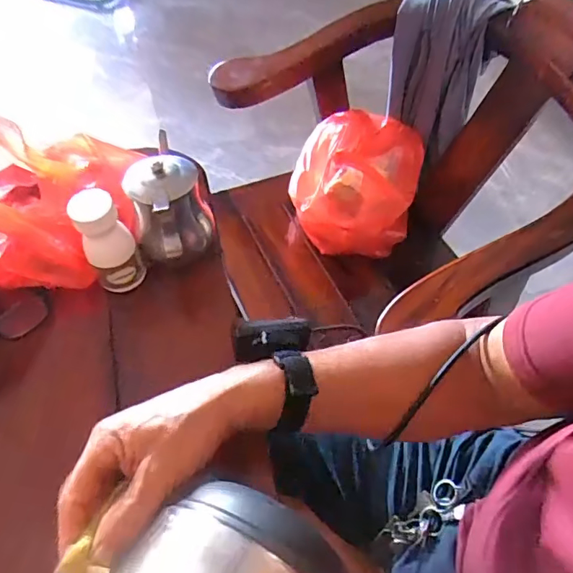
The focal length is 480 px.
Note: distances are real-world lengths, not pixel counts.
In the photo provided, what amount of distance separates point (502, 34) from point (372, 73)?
2.403ft

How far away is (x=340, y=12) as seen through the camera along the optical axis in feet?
6.501

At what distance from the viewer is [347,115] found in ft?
2.582

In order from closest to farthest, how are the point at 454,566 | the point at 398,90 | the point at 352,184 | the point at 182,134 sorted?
1. the point at 454,566
2. the point at 352,184
3. the point at 398,90
4. the point at 182,134

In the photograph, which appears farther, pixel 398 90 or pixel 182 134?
pixel 182 134

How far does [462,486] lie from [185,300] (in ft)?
1.217

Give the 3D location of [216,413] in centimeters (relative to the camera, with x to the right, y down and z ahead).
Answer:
(-5.0, 9.2, 34.4)

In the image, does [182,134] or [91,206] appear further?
[182,134]

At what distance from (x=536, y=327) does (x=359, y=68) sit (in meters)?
1.177

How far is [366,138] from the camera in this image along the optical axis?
0.778 metres

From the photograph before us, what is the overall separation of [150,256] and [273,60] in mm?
437

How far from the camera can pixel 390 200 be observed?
0.773 metres

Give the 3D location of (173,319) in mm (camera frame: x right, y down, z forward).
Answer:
(-131, 38, 552)

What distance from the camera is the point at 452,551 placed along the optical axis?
1.596 ft

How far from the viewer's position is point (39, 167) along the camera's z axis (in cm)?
47.1

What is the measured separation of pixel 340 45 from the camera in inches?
29.51

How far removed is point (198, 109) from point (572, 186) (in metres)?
1.163

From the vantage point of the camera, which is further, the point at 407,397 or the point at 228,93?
the point at 228,93

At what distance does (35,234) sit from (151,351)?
179mm

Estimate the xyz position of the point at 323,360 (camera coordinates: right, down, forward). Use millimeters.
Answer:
(30, 61, 390)

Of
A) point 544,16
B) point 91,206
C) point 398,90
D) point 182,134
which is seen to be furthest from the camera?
point 182,134

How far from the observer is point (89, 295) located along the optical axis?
0.501 metres

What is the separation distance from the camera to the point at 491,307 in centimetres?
58.5
